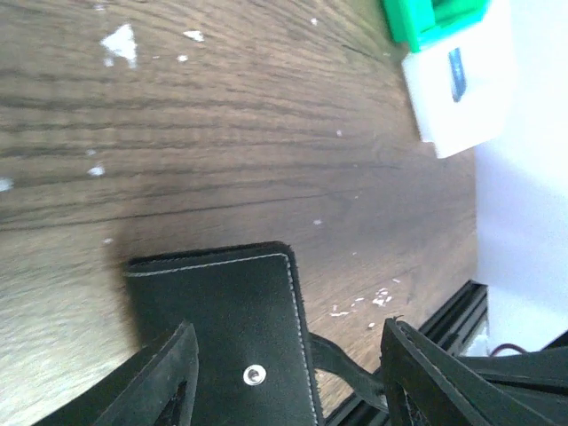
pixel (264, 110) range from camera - 9 inches
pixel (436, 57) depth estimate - 13 inches
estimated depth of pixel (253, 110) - 8 inches
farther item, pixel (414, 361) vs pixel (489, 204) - pixel (489, 204)
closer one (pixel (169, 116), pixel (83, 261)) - pixel (83, 261)
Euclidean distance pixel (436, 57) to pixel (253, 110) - 9 inches
